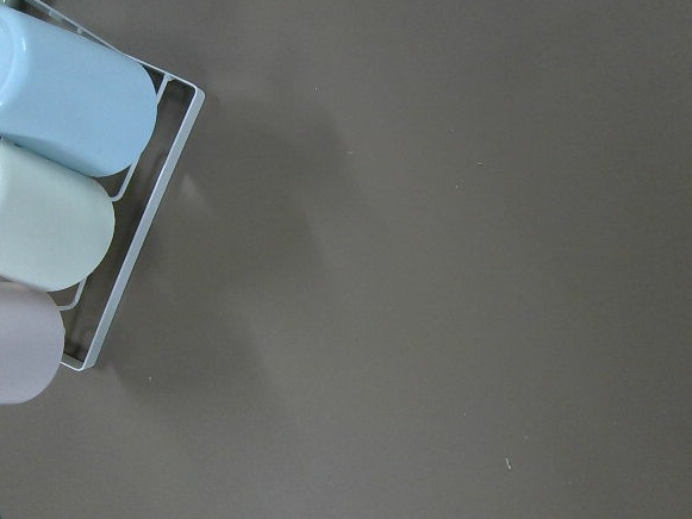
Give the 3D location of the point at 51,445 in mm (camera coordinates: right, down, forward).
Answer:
(-223, 142, 423)

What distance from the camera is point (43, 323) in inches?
12.64

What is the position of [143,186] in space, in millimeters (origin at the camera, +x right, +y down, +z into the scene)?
(-149, -54, 410)

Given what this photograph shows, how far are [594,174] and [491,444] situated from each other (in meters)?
0.196

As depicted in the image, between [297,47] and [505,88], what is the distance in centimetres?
14.9

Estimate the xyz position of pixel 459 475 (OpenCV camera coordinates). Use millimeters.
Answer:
(78, 149, 382)

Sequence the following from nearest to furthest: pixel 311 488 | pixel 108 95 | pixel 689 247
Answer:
1. pixel 108 95
2. pixel 689 247
3. pixel 311 488

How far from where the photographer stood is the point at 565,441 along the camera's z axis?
1.220ft

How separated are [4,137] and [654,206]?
0.385 metres

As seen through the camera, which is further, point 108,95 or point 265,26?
point 265,26

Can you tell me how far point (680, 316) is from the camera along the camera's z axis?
361 mm

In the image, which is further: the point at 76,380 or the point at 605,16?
the point at 76,380

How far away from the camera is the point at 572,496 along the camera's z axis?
14.64 inches

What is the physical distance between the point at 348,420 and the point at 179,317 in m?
0.144

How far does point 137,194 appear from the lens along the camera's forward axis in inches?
16.16

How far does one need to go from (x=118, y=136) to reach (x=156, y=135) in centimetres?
10.5

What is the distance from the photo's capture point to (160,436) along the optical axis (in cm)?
41.1

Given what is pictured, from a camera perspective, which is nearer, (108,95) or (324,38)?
(108,95)

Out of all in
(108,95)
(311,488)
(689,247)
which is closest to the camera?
(108,95)

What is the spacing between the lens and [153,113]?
0.319m

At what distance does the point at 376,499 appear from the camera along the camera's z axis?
39.0cm

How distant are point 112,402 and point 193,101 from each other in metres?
0.231

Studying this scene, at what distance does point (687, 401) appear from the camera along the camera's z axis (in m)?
0.361
